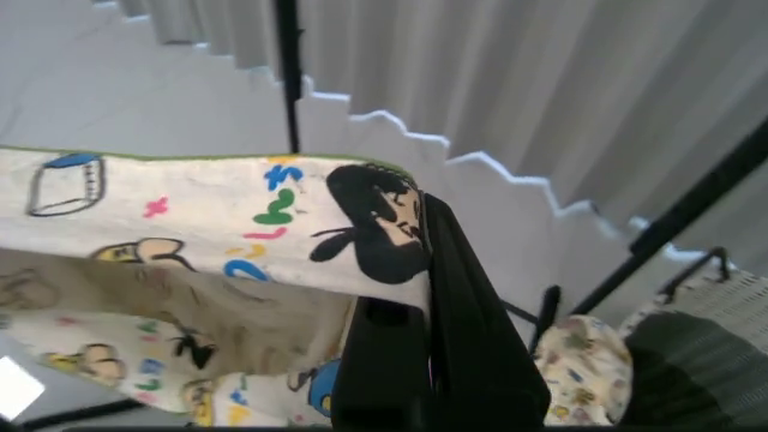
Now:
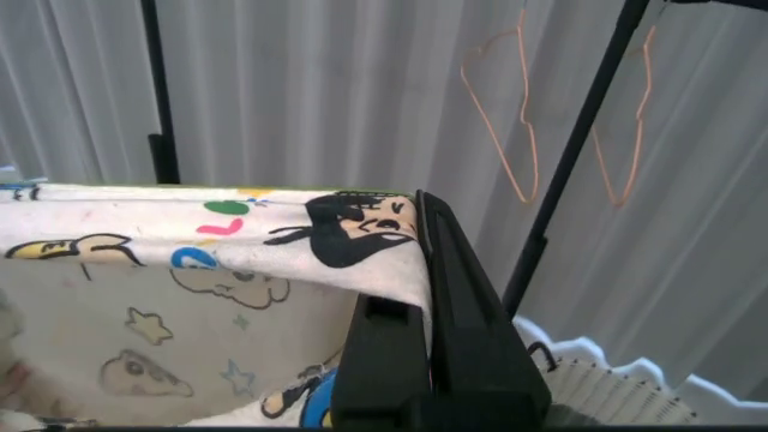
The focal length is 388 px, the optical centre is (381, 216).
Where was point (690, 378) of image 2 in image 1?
out of view
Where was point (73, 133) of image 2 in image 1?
out of view
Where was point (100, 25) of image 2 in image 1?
out of view
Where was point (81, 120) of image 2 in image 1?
out of view
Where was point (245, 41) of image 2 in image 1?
out of view
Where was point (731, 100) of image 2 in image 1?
out of view
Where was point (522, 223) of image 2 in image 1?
[703, 111]
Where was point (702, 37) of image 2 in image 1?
out of view
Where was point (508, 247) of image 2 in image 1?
[668, 140]
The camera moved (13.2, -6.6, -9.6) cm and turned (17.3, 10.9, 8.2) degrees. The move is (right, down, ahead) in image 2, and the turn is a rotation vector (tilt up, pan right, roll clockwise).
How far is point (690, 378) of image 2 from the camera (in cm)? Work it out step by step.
In image 1: out of view, so can't triangulate
Estimated depth ≈ 134.0 cm
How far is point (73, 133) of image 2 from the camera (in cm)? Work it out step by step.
In image 1: out of view, so can't triangulate
Estimated depth ≈ 151.9 cm
